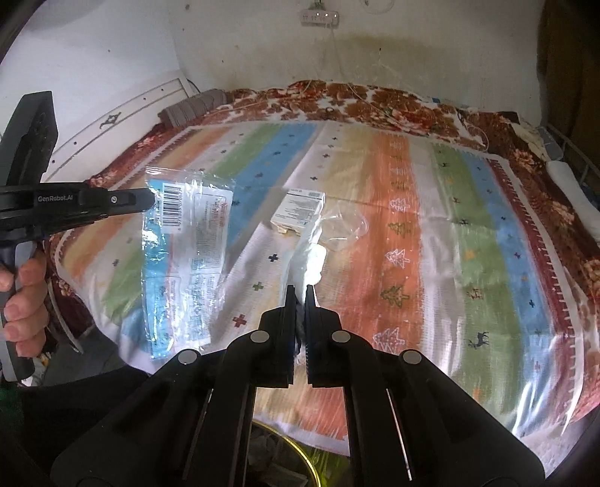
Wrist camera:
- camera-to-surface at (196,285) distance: 21.8 cm
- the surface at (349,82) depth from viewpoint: 92.9 cm
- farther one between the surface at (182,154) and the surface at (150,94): The surface at (150,94)
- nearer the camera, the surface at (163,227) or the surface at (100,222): The surface at (163,227)
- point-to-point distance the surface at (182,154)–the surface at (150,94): 75.1 cm
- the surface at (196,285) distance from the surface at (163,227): 7.0 cm
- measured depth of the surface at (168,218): 18.5 cm
